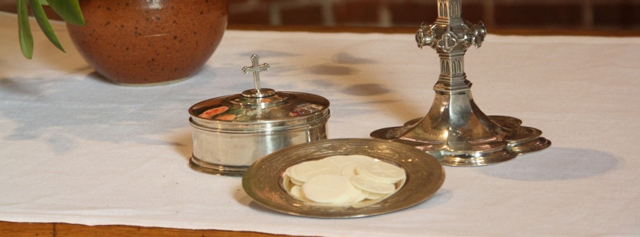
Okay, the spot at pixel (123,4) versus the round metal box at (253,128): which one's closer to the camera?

The round metal box at (253,128)

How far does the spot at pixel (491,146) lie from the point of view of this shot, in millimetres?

~957 millimetres

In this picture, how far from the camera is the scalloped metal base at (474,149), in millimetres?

~955 millimetres

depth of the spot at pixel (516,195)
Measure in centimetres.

~88.0 centimetres

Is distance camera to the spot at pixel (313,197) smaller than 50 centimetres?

No

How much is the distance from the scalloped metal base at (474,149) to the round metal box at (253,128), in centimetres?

~16.3 centimetres

